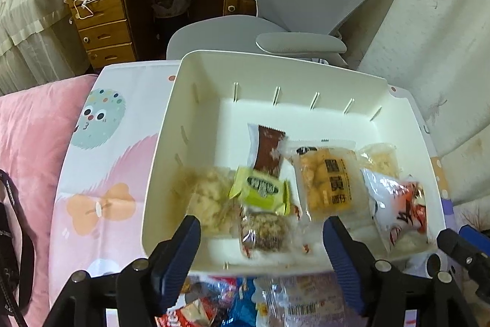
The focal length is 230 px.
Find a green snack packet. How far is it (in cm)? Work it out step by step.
Location: (257, 189)
Endpoints: (233, 181), (289, 200)
Apparent span = sqrt((289 - 233)^2 + (200 - 181)^2) = 59 px
True span ≈ 6.5 cm
Depth = focal length * true span / apparent span = 230 * 6.5 / 59 = 25.3 cm
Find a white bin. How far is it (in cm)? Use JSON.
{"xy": [222, 91], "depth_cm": 31.3}
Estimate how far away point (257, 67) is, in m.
0.275
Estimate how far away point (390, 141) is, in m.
0.314
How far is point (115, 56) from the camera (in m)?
1.016
